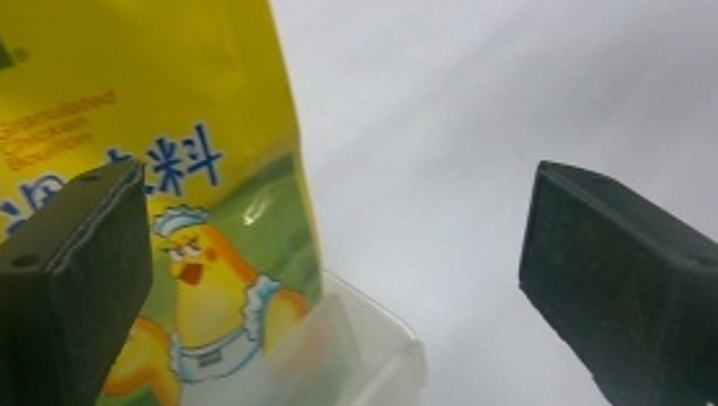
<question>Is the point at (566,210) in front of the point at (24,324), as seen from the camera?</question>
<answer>no</answer>
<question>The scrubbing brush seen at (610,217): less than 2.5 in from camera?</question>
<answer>I can't tell, because I don't see any scrubbing brush.</answer>
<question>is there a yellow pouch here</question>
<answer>yes</answer>
